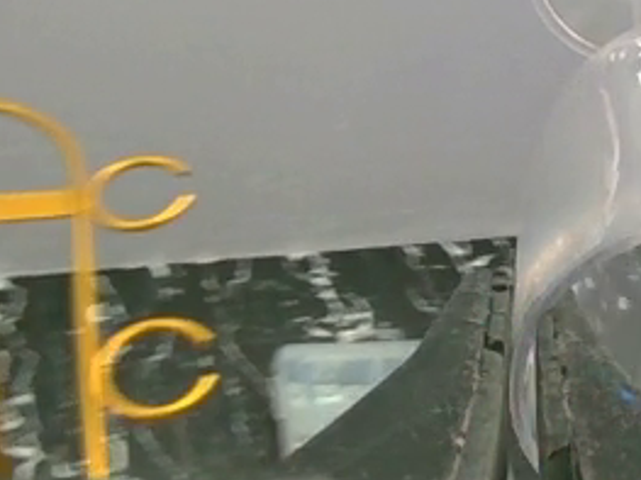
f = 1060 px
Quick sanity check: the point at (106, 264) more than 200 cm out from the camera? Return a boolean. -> false
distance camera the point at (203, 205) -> It's 77.5 cm away.
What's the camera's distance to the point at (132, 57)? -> About 67.3 cm.
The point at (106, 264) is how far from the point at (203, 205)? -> It comes to 8.0 cm.
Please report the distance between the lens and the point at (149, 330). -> Maybe 73.6 cm.
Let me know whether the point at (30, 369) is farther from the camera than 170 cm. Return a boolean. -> false
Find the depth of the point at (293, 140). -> 75.3 cm, roughly.
